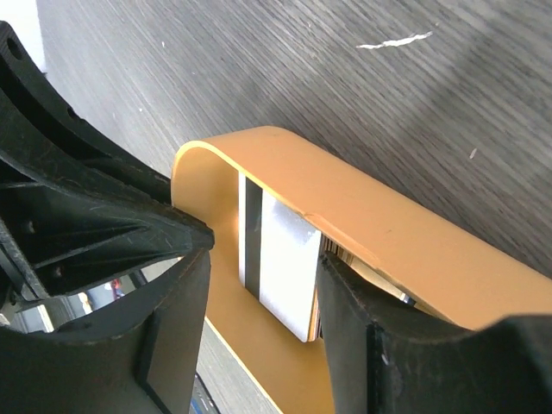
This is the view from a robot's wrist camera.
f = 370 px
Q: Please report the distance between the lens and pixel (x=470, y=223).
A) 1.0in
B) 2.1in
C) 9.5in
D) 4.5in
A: D
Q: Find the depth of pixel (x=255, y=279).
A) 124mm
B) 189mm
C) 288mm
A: B
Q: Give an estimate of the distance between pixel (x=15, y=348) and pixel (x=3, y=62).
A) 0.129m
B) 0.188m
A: A
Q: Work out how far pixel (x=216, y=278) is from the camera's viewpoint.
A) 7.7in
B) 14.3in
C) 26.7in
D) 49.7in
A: A
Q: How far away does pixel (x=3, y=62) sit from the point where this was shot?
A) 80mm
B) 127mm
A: B
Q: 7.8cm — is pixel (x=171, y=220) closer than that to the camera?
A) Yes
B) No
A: B
